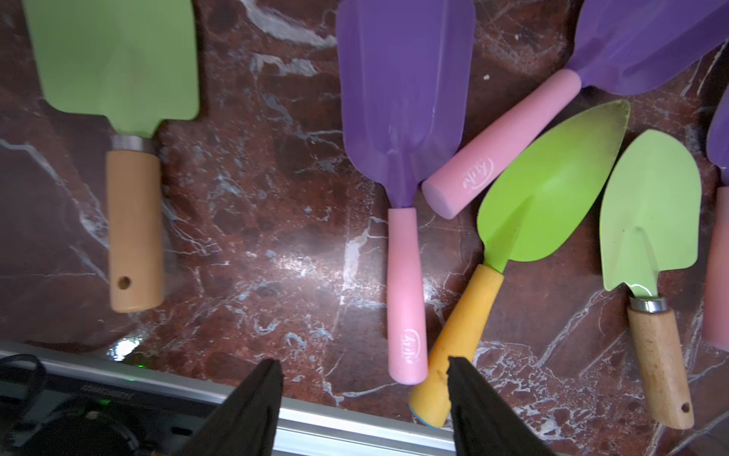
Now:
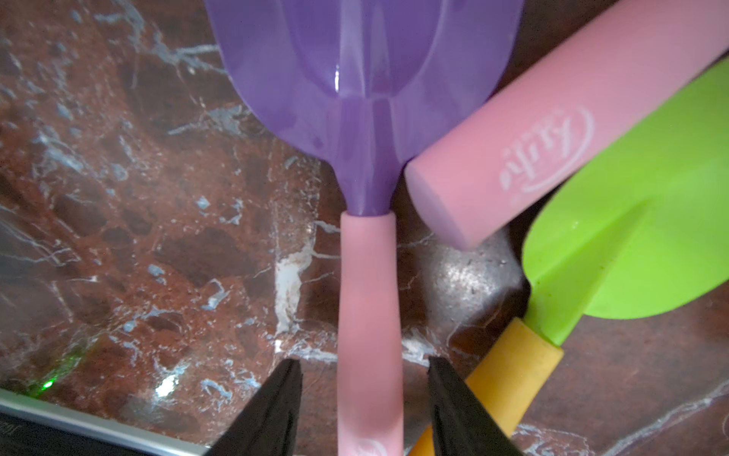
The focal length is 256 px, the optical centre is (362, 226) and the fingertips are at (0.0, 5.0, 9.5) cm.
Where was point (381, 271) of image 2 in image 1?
[412, 236]
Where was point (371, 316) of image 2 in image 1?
[409, 260]
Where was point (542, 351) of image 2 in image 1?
[492, 275]
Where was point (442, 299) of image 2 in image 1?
[439, 259]
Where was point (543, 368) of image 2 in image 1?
[495, 285]
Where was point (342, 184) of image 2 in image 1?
[388, 194]
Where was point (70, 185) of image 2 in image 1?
[229, 203]
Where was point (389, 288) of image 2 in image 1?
[415, 248]
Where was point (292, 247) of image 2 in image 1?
[356, 232]
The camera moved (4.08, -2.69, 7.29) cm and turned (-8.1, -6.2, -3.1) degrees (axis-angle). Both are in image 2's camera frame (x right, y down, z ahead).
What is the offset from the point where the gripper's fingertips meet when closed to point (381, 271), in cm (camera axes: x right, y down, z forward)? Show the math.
Same point in image 1: (412, 236)
Lens distortion: small
Without the rotation = (412, 236) rotated by (8.1, 6.2, 3.1) degrees = (442, 203)
Disparity in y = 203 - 271 = -68 px
Pixels from centre = 203 - 226 = -23 px
Depth = (focal length * move down - pixels from centre * move ahead) / disparity = (256 * (-2.69) - (-23) * 7.29) / (-68) = (-688.64 - (-167.67)) / (-68) = -520.97 / (-68) = 7.7 cm
Right of the camera: about 0.6 cm
Down from the camera: about 1.2 cm
Offset = (right, down, depth) - fingertips = (0.6, 1.2, 7.7) - (0.0, 5.0, 9.5) = (0.6, -3.8, -1.8) cm
Would the fingertips close on that exact spot? no
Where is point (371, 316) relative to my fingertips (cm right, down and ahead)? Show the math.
Same point in image 1: (409, 260)
Lens distortion: small
Without the rotation = (409, 260) rotated by (8.1, 6.2, 3.1) degrees = (437, 227)
Disparity in y = 227 - 316 = -89 px
Pixels from centre = 227 - 226 = 1 px
Depth = (focal length * move down - pixels from centre * move ahead) / disparity = (256 * (-2.69) - 1 * 7.29) / (-89) = (-688.64 - 7.29) / (-89) = -695.93 / (-89) = 7.8 cm
Right of the camera: about 0.3 cm
Down from the camera: about 2.6 cm
Offset = (right, down, depth) - fingertips = (0.3, 2.6, 7.8) - (0.0, 5.0, 9.5) = (0.3, -2.4, -1.7) cm
Would the fingertips close on that exact spot? no
